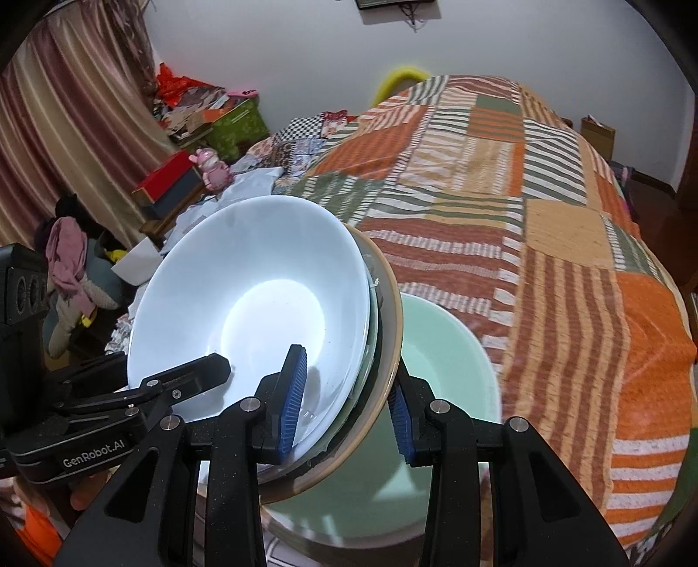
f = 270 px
Operator: Please determine whether the surface at [339, 134] is closer to the camera than the surface at [224, 165].
[1] No
[2] Yes
Robot: [2]
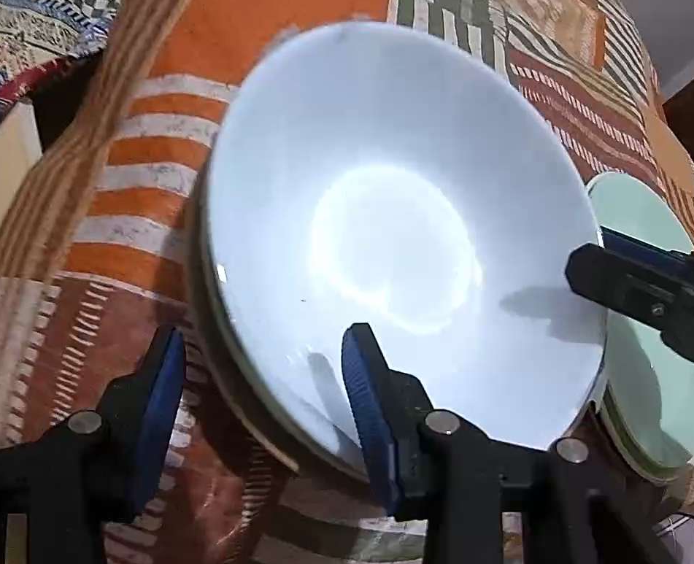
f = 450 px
Operator: Please determine whether the surface at [260, 558] is closer to the camera than the surface at [376, 398].
[1] No
[2] Yes
Robot: [1]
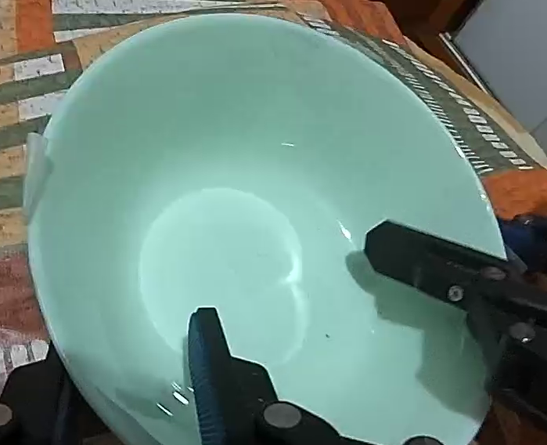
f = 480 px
Operator: Please determine whether the surface at [466, 119] is closer to the camera than the surface at [340, 343].
[1] No
[2] Yes
Robot: [1]
